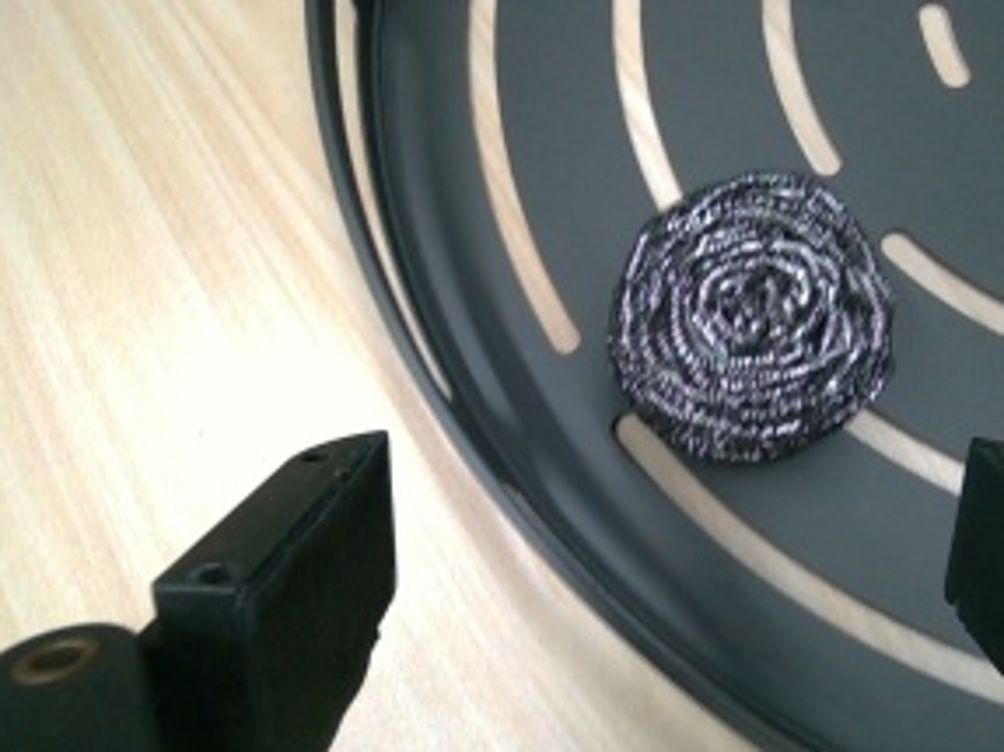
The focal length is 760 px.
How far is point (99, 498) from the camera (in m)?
0.197
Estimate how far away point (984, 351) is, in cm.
18.2
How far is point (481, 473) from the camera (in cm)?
17.5
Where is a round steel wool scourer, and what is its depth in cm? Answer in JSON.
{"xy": [750, 327], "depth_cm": 14.7}
